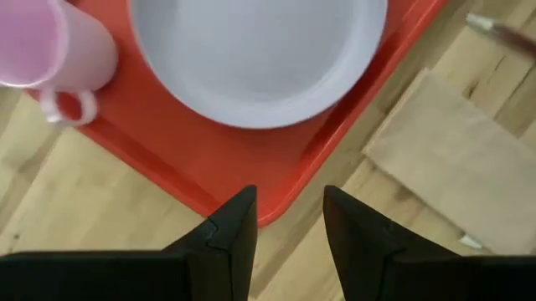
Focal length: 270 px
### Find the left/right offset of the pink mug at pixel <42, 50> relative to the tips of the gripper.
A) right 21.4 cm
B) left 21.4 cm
B

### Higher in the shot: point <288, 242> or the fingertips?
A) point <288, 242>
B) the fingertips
B

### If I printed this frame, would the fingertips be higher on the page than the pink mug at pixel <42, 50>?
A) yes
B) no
B

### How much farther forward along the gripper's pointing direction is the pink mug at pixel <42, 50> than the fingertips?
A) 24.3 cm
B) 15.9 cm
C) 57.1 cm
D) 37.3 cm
B

